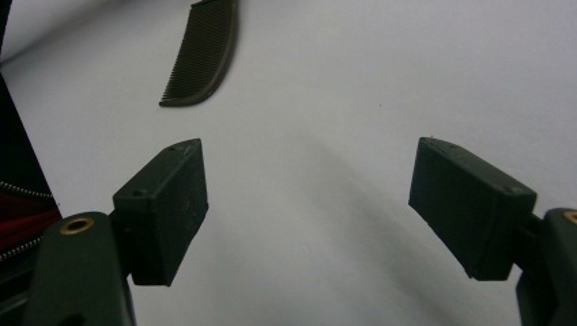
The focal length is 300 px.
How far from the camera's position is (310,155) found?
0.165 meters

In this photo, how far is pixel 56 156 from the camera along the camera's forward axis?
0.745 ft

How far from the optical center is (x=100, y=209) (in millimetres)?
190

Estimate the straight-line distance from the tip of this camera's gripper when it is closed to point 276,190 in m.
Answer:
0.052

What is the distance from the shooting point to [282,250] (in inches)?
5.73

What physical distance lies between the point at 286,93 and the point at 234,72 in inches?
1.89

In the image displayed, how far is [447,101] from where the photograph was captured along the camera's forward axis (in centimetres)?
15.8

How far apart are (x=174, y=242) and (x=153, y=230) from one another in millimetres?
10

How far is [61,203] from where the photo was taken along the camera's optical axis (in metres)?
0.202

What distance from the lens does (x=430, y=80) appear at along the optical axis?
166mm

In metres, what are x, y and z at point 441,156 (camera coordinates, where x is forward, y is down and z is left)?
(0.087, -0.002, -0.046)

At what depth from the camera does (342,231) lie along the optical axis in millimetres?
142

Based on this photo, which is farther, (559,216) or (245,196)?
(245,196)

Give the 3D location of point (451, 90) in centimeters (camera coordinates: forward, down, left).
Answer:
(16.0, -4.0, -8.9)

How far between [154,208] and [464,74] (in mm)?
170

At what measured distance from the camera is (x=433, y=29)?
183 mm

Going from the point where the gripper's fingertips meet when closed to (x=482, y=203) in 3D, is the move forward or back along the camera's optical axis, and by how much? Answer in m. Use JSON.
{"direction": "back", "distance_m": 0.041}

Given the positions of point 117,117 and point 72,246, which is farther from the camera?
point 117,117

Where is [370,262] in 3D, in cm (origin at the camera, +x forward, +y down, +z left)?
(13.1, 4.5, -3.7)

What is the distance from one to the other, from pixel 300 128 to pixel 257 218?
5.8 cm

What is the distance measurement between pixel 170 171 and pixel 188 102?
146mm

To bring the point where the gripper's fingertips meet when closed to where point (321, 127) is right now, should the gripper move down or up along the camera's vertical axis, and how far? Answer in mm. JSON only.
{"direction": "up", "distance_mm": 27}

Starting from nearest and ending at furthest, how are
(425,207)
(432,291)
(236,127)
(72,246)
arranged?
(72,246) < (425,207) < (432,291) < (236,127)

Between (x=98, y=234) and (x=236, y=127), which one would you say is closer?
(x=98, y=234)

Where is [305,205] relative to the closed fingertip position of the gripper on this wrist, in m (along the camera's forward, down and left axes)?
(0.041, 0.016, 0.000)

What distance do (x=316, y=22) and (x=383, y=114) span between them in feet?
0.315

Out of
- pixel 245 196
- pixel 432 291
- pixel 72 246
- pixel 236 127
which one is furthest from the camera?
pixel 236 127
